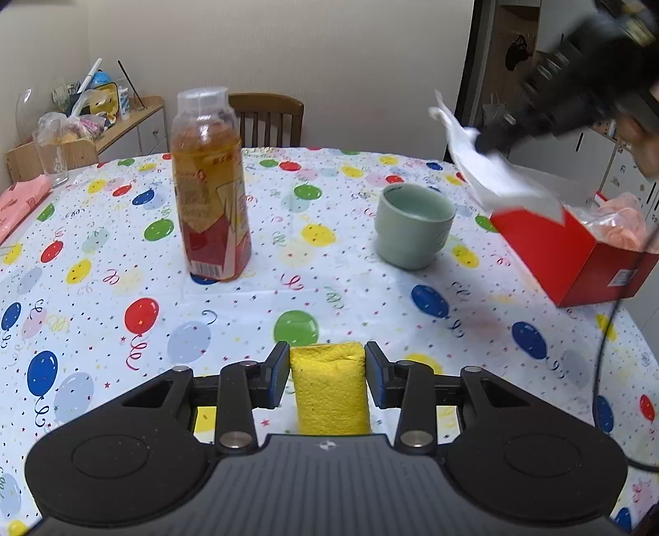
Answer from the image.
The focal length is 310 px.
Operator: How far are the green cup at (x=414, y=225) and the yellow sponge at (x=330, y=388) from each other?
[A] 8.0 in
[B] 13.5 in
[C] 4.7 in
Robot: A
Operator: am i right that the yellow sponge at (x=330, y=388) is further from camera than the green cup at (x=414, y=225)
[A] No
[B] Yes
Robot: A
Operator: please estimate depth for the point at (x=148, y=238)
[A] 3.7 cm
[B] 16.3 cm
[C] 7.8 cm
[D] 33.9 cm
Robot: D
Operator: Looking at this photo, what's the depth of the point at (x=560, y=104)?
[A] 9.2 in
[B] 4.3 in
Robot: B
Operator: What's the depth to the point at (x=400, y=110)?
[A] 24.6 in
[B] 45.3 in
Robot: B
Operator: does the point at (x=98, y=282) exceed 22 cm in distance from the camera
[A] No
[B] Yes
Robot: B
